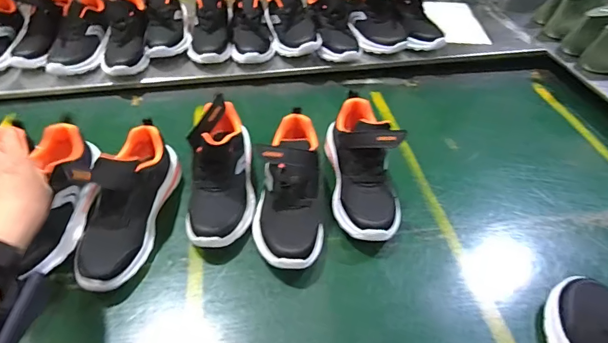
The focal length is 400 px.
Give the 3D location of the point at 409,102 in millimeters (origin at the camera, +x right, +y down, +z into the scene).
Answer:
(211, -144, 832)

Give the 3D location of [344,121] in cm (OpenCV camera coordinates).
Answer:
(5.9, -7.8, 61.2)

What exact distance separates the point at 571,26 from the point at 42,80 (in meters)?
1.080

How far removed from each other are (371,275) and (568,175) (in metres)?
0.391

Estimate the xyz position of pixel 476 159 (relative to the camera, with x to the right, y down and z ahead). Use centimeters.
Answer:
(28.1, -2.2, 69.0)

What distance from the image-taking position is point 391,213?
1.816ft

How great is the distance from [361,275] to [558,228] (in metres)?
0.304

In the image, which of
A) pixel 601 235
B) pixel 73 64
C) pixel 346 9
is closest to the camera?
pixel 601 235

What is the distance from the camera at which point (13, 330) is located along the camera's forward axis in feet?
1.005

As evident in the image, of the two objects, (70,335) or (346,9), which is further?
(346,9)

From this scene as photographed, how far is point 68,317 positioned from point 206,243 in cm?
17.7

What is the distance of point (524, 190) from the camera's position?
2.139 ft

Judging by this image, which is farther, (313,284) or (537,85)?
(537,85)

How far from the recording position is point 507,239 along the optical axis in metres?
0.588

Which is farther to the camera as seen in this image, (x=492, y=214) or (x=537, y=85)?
(x=537, y=85)

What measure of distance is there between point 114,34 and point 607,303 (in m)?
0.845

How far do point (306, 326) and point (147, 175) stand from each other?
10.54 inches

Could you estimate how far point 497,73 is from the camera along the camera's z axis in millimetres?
837

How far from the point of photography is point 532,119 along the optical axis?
30.49 inches

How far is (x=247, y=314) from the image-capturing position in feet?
1.562

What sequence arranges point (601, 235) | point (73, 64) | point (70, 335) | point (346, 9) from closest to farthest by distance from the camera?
point (70, 335)
point (601, 235)
point (73, 64)
point (346, 9)

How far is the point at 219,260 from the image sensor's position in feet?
1.699

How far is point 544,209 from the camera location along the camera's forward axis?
0.633 metres
